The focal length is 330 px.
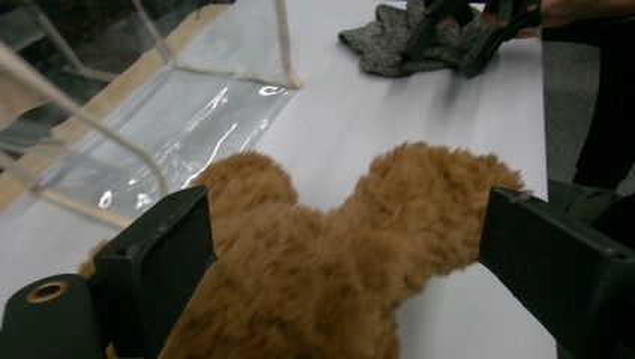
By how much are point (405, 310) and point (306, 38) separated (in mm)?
405

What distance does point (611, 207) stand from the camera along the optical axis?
1.159 ft

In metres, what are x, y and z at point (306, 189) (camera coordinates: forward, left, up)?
(0.315, 0.011, -0.009)

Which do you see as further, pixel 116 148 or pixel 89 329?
pixel 116 148

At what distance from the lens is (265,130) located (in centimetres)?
37.0

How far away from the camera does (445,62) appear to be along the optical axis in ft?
1.323

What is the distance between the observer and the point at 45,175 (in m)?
0.364

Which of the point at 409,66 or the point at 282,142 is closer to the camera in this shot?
the point at 282,142

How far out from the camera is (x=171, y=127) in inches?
15.40

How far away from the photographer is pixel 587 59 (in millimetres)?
1387

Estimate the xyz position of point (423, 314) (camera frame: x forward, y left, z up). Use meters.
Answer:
(0.233, -0.076, -0.097)

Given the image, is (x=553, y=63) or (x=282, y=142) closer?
(x=282, y=142)

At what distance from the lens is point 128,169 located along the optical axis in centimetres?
35.6

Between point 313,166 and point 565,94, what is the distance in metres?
1.393

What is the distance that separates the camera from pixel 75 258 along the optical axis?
294 millimetres

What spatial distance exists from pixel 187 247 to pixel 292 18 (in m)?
0.531

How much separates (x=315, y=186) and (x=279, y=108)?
0.417 feet
